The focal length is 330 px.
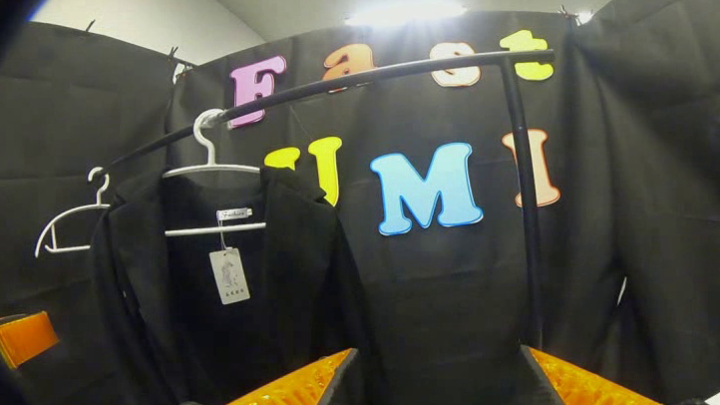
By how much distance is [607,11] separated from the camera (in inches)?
26.31

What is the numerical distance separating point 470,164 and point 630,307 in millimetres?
826

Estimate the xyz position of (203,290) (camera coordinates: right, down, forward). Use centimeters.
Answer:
(-26.5, 15.3, 45.9)

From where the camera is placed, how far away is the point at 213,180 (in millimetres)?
504

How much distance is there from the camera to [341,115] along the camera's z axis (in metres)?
1.145

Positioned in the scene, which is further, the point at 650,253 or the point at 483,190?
the point at 483,190

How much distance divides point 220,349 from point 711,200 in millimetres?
1114

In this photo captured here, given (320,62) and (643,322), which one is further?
(320,62)

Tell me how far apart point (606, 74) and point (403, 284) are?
1108mm

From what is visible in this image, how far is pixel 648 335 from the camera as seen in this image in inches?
23.07

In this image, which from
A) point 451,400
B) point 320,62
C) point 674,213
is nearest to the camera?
point 674,213

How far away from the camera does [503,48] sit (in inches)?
40.99

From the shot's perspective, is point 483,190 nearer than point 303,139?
Yes

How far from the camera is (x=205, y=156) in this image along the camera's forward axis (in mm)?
1222

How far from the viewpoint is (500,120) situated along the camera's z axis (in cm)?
99.6

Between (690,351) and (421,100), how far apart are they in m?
1.279

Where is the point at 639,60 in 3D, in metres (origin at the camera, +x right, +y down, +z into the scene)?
(0.789, -0.524, 0.582)

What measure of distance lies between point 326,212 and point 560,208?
0.818 m

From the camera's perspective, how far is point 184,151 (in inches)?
47.79

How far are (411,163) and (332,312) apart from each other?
0.693 meters

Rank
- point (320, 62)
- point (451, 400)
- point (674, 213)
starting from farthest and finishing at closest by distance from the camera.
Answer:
point (320, 62) > point (451, 400) > point (674, 213)

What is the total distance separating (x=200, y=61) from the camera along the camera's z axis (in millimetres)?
2071

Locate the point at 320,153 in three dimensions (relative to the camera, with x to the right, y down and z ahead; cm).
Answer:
(-14.7, -20.0, 113.4)
